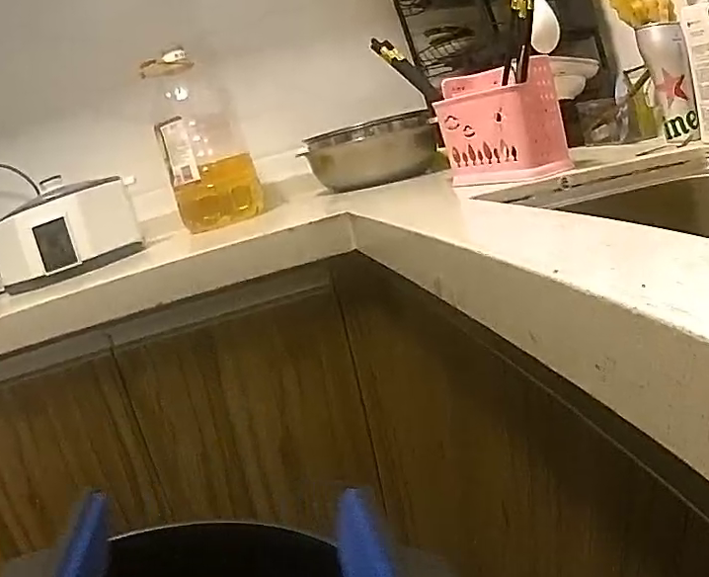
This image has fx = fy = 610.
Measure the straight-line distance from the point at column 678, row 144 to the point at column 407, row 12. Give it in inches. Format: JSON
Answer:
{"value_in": 29.0}
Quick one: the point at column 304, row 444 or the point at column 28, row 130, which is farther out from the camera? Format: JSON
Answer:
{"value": "point at column 28, row 130"}
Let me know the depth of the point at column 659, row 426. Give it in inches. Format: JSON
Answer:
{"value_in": 7.8}
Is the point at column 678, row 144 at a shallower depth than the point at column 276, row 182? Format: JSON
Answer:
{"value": true}
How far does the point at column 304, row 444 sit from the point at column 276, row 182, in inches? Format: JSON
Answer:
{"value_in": 25.3}
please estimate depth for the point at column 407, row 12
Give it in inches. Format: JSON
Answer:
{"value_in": 50.0}
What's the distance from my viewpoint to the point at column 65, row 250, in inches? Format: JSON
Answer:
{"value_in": 36.0}
